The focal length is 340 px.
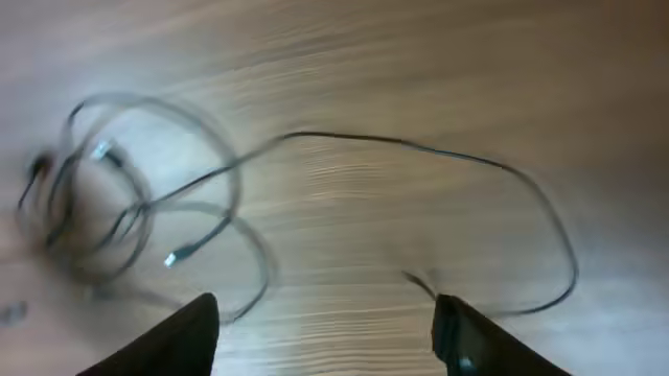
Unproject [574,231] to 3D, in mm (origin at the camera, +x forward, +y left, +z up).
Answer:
(320, -231, -42)

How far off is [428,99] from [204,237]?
27.8 cm

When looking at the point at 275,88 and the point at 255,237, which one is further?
the point at 255,237

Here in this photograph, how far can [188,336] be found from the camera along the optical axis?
75 mm

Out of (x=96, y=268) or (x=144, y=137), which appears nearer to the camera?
(x=144, y=137)

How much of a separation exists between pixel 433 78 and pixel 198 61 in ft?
0.783

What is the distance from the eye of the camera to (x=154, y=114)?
1.203ft

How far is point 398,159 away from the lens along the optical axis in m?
0.335

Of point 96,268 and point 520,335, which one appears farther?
point 96,268

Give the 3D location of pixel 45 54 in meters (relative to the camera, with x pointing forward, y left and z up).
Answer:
(0.376, 0.319, 0.148)

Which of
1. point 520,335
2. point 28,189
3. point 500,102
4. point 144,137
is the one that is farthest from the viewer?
point 28,189

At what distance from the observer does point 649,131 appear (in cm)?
29.8

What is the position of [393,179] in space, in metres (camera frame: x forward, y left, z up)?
(0.338, -0.062, 0.008)

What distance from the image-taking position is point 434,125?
0.325 meters

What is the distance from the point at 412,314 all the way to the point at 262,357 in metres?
0.179

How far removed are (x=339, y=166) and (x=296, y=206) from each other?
62 mm

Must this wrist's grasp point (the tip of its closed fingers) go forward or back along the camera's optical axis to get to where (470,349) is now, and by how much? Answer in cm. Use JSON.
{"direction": "back", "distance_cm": 1.9}

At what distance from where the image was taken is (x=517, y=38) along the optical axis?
0.995 feet

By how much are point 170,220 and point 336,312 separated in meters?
0.211

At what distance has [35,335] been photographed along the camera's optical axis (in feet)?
1.432

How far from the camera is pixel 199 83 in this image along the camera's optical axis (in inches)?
13.94

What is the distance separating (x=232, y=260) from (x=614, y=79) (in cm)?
40.9

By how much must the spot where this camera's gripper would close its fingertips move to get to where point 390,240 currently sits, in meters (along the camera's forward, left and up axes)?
(0.253, -0.061, -0.020)

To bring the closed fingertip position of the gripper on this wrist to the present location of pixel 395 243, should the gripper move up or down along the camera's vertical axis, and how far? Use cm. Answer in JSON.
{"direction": "down", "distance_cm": 2.3}

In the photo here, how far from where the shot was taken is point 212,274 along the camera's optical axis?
1.259 feet

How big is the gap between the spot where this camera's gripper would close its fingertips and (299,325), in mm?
309

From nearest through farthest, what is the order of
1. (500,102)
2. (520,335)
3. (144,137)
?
(500,102) < (520,335) < (144,137)
